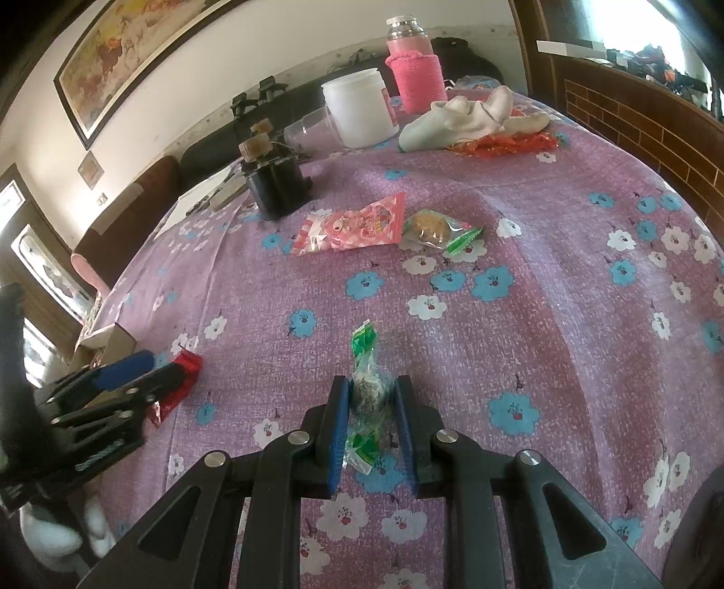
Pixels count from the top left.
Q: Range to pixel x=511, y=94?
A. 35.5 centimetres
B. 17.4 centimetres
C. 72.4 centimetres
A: B.
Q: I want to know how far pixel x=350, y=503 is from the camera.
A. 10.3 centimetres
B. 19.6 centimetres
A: A.
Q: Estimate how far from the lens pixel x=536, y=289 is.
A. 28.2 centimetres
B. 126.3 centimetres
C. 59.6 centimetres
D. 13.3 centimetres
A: D.
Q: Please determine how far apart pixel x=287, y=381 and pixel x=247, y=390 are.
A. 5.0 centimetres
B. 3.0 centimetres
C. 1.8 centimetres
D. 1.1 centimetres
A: B.
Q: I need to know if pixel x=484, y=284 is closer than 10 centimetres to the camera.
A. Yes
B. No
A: B.
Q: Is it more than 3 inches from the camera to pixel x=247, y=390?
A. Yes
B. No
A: A.
